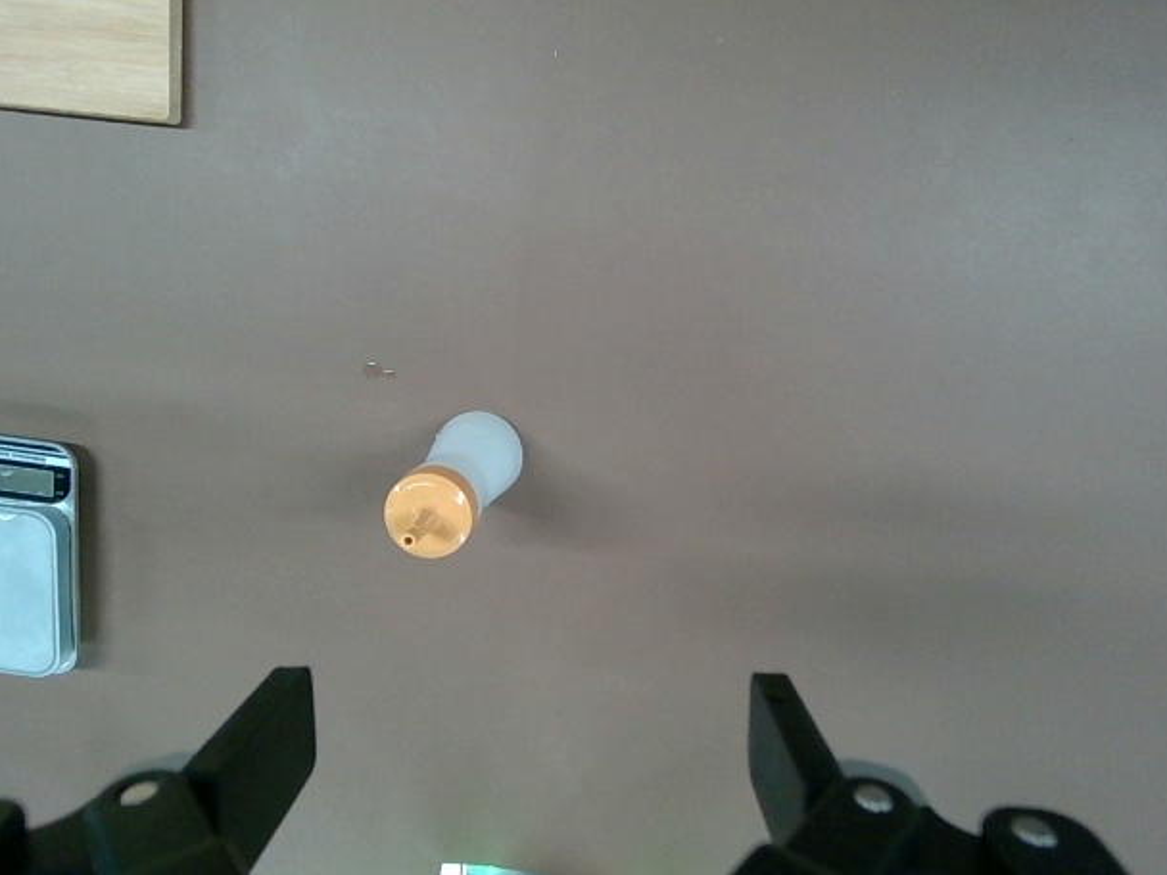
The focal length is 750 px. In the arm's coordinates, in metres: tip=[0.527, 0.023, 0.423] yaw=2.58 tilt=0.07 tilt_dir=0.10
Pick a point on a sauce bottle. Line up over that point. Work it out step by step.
Sauce bottle: at (453, 482)
Spot straight below the gripper: (599, 406)
Offset right in the picture ≈ -0.081 m
Offset up in the picture ≈ -0.021 m
Picture right, in the arm's axes = (cos(yaw), sin(yaw)) = (cos(2.58), sin(2.58)) = (-0.846, 0.533)
Picture up, in the arm's axes = (-sin(yaw), cos(yaw)) = (-0.533, -0.846)
Move = offset right × picture right + offset up × picture up = -0.081 × (-0.846, 0.533) + (-0.021) × (-0.533, -0.846) = (0.080, -0.025) m
New position = tip + move = (0.527, 0.023) + (0.080, -0.025) = (0.607, -0.002) m
Distance to move = √(0.080² + (-0.025)²) = 0.084 m
Lined up already (within 0.02 m)? 0.084 ≥ 0.02, so no
